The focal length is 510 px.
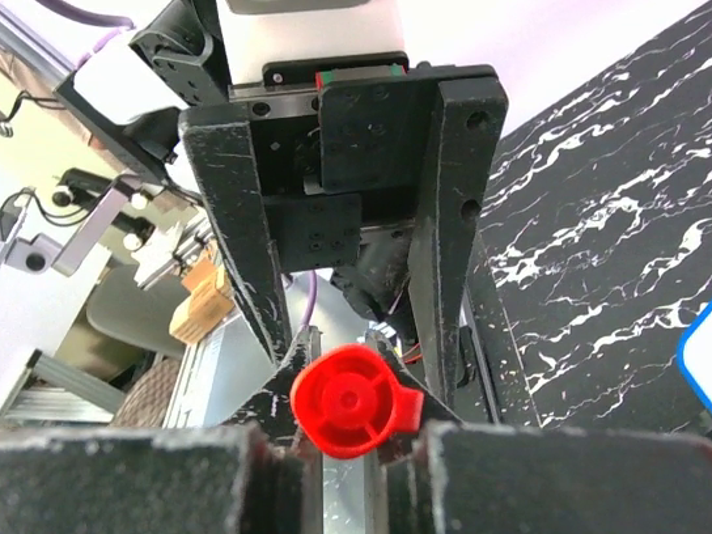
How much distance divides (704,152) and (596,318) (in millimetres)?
194

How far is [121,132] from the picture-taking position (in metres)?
0.47

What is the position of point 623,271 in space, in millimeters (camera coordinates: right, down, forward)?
(241, 4, 460)

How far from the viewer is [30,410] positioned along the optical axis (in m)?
2.17

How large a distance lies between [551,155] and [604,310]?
0.25 m

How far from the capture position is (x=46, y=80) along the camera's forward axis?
27.58 inches

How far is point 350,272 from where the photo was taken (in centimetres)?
48.4

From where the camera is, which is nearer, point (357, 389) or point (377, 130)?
point (357, 389)

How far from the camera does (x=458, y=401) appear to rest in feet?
1.62

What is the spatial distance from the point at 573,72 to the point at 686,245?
34.6 cm

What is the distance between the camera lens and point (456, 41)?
669 millimetres

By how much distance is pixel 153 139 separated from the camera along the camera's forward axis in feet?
1.58

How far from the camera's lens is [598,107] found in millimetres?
620

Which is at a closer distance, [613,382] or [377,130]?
[377,130]

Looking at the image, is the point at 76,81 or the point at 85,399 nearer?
the point at 76,81

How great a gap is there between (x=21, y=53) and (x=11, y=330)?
69.35 inches

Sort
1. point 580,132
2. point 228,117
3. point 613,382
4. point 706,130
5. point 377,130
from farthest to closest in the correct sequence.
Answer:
point 580,132, point 706,130, point 613,382, point 377,130, point 228,117

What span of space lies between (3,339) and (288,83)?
7.665 ft

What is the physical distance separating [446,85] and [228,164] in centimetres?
7.2

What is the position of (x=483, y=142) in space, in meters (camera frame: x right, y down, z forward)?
(0.041, -0.040, 0.165)

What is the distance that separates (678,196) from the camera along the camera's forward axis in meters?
0.47

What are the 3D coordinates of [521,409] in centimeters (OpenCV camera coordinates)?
(14.7, 12.6, 45.3)

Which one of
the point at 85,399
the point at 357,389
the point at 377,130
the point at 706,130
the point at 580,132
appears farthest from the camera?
the point at 85,399
